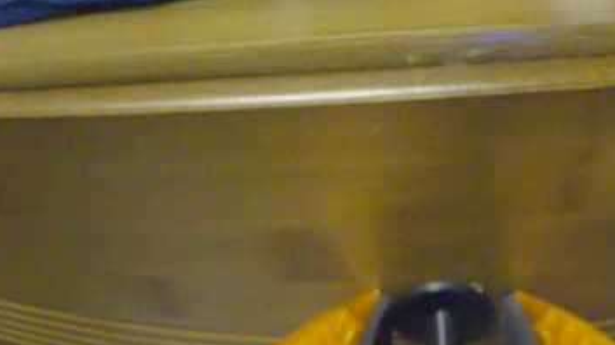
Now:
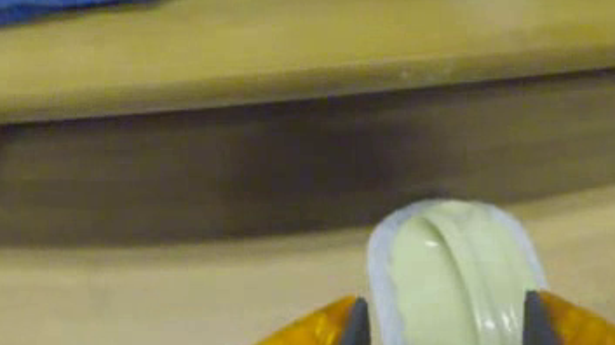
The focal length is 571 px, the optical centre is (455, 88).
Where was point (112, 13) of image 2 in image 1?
[119, 11]
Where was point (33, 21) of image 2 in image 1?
[37, 23]
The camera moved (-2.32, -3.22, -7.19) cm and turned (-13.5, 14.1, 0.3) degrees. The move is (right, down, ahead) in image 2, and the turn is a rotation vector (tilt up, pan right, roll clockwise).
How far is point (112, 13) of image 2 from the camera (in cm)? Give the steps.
In image 1: (119, 11)
Lens distortion: too large to triangulate
Estimated depth ≈ 20.7 cm
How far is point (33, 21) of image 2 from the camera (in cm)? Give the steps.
In image 1: (37, 23)
Lens distortion: too large to triangulate
Estimated depth ≈ 19.7 cm
